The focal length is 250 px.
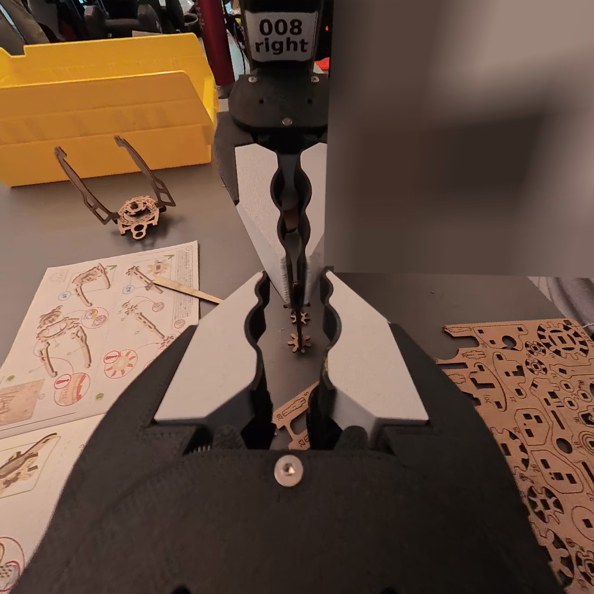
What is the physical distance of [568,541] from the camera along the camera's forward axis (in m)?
0.121

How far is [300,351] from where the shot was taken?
186mm

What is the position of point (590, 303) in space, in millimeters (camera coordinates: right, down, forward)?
(240, 5, 204)

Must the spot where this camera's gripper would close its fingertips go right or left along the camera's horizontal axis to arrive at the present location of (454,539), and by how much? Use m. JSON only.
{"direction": "right", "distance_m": 0.027}

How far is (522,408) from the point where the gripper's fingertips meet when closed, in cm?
16.5

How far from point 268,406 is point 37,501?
0.121 m

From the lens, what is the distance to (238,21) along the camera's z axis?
840mm

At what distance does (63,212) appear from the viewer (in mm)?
297

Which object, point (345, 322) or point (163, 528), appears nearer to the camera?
point (163, 528)

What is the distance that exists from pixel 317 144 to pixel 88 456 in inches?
6.83

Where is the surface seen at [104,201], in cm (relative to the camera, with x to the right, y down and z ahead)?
(-23.7, -11.7, 30.6)

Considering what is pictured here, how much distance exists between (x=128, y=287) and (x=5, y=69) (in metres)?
0.437

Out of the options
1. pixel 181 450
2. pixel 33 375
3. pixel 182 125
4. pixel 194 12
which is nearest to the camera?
pixel 181 450

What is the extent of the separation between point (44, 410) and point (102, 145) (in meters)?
0.308

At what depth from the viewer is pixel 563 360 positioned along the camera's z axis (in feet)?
0.566

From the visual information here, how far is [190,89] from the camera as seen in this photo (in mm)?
277

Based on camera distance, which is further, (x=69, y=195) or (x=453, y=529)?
(x=69, y=195)

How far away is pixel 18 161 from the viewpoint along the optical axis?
0.305m

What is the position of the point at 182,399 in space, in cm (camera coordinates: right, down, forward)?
(-3.1, 2.8, 6.8)

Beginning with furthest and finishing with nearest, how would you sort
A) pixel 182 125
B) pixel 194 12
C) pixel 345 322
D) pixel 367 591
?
pixel 194 12 > pixel 182 125 > pixel 345 322 > pixel 367 591

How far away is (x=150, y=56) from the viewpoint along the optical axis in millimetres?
389

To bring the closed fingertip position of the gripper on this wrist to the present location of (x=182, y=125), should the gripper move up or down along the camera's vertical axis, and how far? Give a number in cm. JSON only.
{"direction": "up", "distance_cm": 19.6}

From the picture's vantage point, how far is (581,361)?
17.2 centimetres

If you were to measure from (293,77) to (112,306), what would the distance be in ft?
0.735

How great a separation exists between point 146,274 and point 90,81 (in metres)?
0.212

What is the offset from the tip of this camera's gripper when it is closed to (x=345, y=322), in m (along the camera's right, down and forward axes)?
(0.019, 0.024, -0.058)
